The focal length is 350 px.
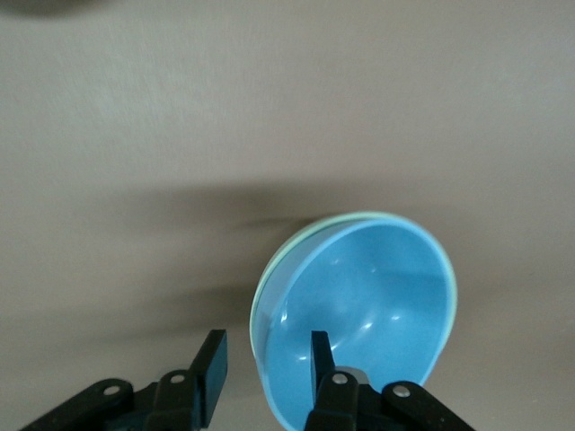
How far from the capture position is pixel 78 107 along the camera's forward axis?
0.680ft

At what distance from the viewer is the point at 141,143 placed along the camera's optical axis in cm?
21.8

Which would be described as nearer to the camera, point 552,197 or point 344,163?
point 344,163

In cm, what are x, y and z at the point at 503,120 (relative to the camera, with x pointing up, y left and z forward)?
(7.7, -16.6, 26.8)

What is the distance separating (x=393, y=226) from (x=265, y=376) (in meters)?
0.115

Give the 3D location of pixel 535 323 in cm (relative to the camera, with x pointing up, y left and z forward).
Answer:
(-9.6, -22.5, 31.8)

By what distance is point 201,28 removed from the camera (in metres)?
0.212

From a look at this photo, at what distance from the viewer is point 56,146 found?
209 mm

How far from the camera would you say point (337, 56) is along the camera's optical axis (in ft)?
0.762

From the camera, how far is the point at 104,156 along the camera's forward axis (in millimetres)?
216

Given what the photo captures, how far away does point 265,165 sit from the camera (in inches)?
9.35

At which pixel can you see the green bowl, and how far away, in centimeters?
(263, 301), 19.5 centimeters

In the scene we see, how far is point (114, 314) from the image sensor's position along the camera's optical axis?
0.237 meters

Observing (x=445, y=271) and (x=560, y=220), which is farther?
(x=560, y=220)

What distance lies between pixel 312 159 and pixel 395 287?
0.108 meters

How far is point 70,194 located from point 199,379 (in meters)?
0.159

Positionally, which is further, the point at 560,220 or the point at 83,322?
the point at 560,220

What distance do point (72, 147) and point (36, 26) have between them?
68 millimetres
